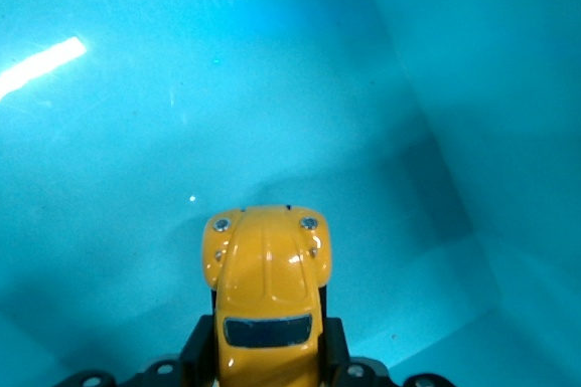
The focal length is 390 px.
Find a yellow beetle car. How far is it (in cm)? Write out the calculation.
Pixel: (266, 253)
Endpoints: (214, 321), (322, 321)
Size in the image = 322 − 214 = 108 px
True size ≈ 3.7 cm
Depth = focal length × true size ÷ size in the image = 390 × 3.7 ÷ 108 = 13.4 cm
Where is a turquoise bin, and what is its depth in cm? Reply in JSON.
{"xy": [422, 100], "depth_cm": 17.2}
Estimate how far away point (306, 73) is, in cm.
16.6
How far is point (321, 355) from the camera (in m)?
0.13
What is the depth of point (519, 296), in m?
0.20
